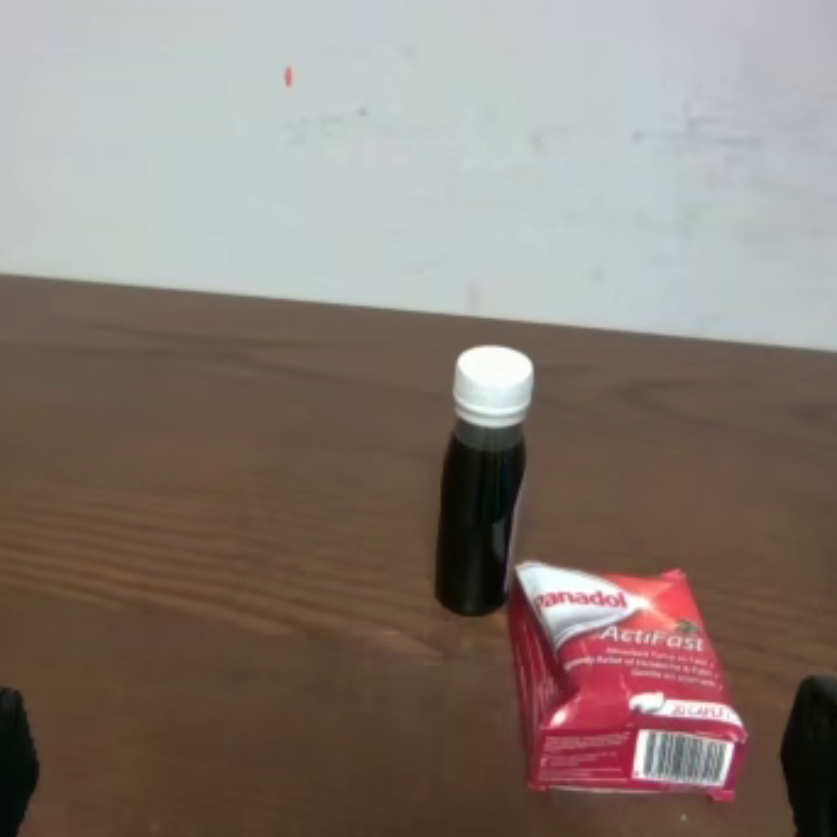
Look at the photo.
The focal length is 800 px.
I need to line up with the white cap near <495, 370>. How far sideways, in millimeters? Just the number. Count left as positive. -40
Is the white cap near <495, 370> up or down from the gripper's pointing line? down
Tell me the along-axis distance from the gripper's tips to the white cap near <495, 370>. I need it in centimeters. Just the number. 21.0
